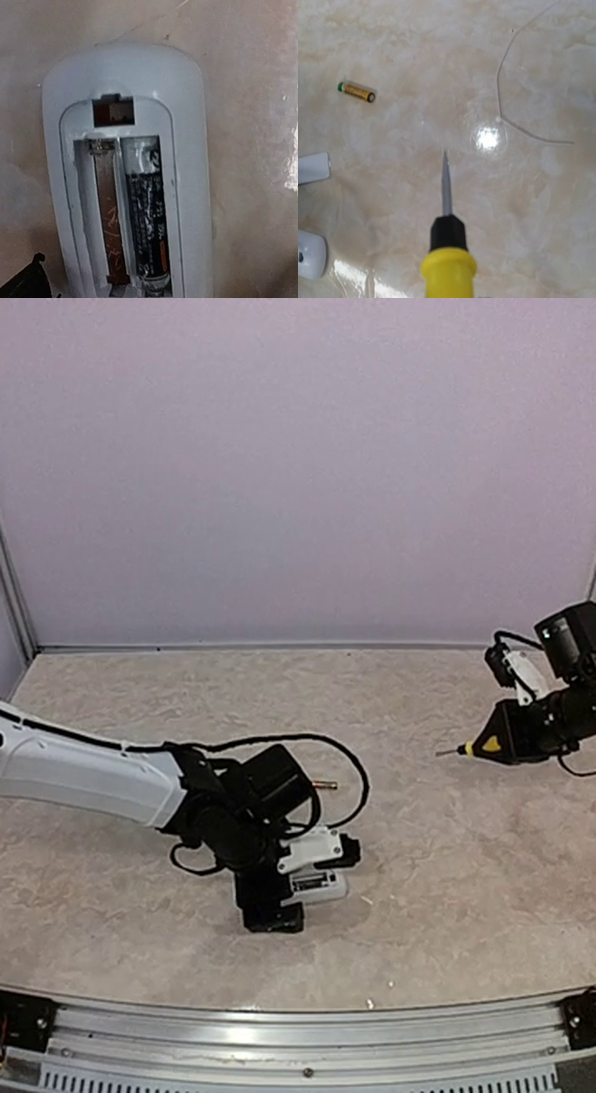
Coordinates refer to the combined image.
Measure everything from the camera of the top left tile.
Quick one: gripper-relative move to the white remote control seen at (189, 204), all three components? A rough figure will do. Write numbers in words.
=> right: two millimetres, up: thirty-four millimetres and back: zero millimetres
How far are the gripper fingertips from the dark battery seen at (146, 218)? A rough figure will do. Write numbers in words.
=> thirty-two millimetres
